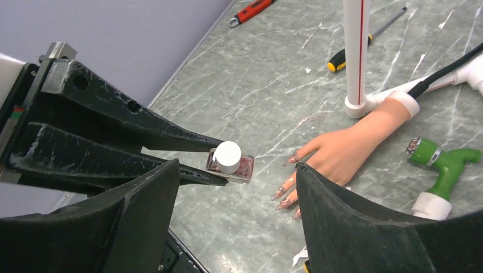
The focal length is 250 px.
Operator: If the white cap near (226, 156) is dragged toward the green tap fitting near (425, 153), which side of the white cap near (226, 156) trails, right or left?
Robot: Left.
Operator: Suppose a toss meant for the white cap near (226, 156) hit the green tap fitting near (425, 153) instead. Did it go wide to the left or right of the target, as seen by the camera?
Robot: Right.
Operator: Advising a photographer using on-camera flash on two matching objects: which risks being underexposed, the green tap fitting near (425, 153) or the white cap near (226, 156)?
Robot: The green tap fitting.
